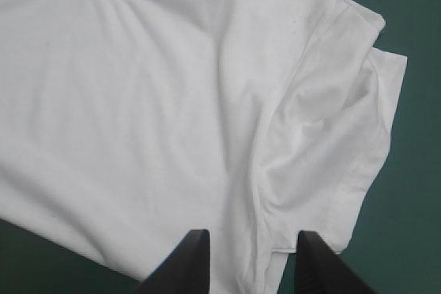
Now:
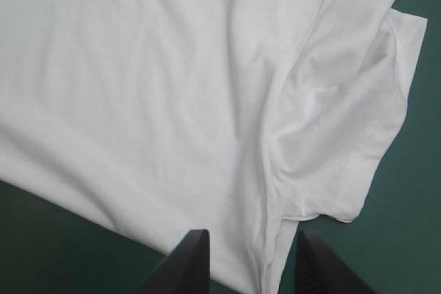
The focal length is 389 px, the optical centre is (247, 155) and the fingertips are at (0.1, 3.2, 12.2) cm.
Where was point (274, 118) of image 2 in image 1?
[263, 152]
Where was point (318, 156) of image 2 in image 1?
[306, 189]
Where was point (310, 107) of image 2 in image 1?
[298, 141]
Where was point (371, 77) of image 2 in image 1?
[355, 112]
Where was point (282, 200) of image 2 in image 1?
[272, 232]
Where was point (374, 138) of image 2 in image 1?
[360, 171]
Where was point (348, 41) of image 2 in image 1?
[332, 78]
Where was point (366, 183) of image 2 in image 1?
[353, 214]
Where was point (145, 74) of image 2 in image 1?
[137, 110]
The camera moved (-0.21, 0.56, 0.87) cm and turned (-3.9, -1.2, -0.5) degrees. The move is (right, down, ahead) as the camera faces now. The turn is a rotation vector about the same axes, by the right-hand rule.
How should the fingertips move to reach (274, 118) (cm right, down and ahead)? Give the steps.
In image 1: (263, 152)
Lens distortion: small
With the camera's turn undone = (263, 152) rotated by (3.9, 1.2, 0.5) degrees = (271, 126)
Shift in y = 126 − 118 = 8 px, too small to triangulate
Estimated depth ≈ 30.9 cm
Right of the camera = (x − centre x) × depth ÷ focal length = (274 − 247) × 30.9 ÷ 389 = 2.1 cm
Down from the camera = (y − centre y) × depth ÷ focal length = (118 − 155) × 30.9 ÷ 389 = -2.9 cm
From the fingertips = (right, down, depth) − fingertips = (2.1, -2.9, 30.9) − (0.1, 3.2, 12.2) = (2.0, -6.1, 18.7) cm
Is that point where the fingertips would close? no
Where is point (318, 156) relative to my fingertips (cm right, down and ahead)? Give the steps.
In image 1: (306, 189)
Lens distortion: small
With the camera's turn undone = (306, 189) rotated by (3.9, 1.2, 0.5) degrees = (314, 163)
Shift in y = 163 − 156 = 7 px, too small to triangulate
Estimated depth ≈ 30.9 cm
Right of the camera = (x − centre x) × depth ÷ focal length = (318 − 247) × 30.9 ÷ 389 = 5.6 cm
Down from the camera = (y − centre y) × depth ÷ focal length = (156 − 155) × 30.9 ÷ 389 = 0.1 cm
From the fingertips = (right, down, depth) − fingertips = (5.6, 0.1, 30.9) − (0.1, 3.2, 12.2) = (5.5, -3.1, 18.7) cm
Is that point where the fingertips would close? no
